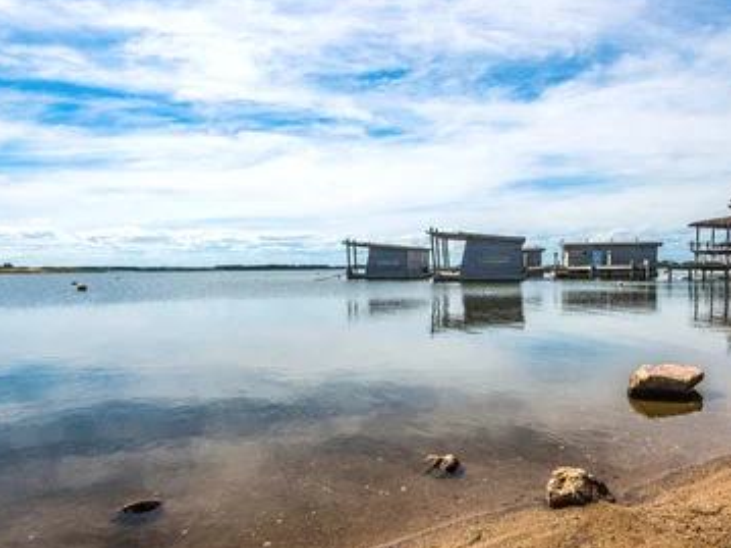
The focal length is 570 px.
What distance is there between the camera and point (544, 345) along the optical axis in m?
22.4

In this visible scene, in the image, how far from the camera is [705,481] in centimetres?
800

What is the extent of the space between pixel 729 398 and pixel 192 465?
12.4 metres

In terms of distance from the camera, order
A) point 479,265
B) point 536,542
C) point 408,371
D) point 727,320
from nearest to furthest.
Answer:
point 536,542 < point 408,371 < point 727,320 < point 479,265

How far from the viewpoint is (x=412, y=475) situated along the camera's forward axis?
931cm

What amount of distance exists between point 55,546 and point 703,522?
8.00 m

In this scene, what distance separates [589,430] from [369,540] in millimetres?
5947

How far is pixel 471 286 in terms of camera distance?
72543 millimetres

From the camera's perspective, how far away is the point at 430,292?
207ft

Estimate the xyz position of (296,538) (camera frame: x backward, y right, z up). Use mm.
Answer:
(-7404, -871, -3456)

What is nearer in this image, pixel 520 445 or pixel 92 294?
pixel 520 445

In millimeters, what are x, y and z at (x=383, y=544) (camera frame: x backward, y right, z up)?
(-7000, 250, -3399)

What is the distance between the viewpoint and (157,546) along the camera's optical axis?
24.7ft

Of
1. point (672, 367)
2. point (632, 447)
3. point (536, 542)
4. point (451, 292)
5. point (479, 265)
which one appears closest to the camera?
point (536, 542)

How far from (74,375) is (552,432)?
16003 millimetres

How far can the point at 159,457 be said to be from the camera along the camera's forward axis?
11169 mm

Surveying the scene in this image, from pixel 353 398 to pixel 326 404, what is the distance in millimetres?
860

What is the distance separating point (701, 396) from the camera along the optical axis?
13.5m

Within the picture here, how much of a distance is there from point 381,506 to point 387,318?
2807 cm

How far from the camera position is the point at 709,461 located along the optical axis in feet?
29.8

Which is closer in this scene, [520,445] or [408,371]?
[520,445]

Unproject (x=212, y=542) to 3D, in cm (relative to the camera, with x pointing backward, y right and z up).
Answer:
(-749, -194, -350)
